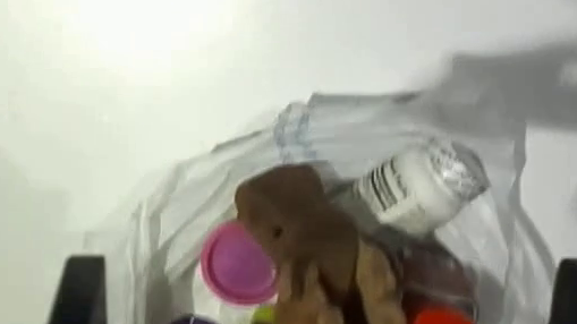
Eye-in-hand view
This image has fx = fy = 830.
<question>To carry the brown toy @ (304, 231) over to the white bottle @ (415, 192), should the arm head toward the left side of the frame?</question>
<answer>No.</answer>
<question>If x-coordinates increased from the right edge toward the left edge, would the brown toy have a lower x-coordinate than the white bottle @ (415, 192)?</question>
<answer>No.</answer>
